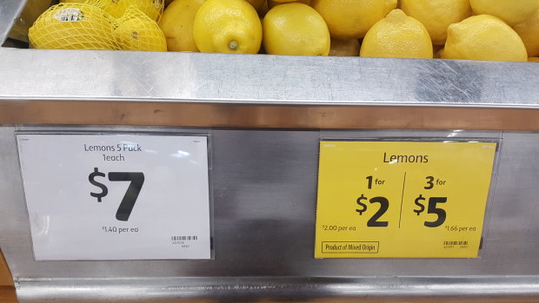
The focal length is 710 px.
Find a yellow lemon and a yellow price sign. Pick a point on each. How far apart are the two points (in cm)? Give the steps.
Yellow lemon: at (483, 41), depth ≈ 64.5 cm
Yellow price sign: at (402, 198), depth ≈ 60.0 cm
Offset across the image ≈ 16.2 cm
Depth offset = 64.5 − 60.0 = 4.5 cm
Straight-line distance = √(offset across the image² + depth offset²) = √(16.2² + 4.5²) = 16.8 cm
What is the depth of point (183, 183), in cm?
59.3
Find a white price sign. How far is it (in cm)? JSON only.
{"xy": [117, 196], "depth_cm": 59.2}
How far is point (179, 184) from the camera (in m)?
0.593
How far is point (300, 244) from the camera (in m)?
0.625
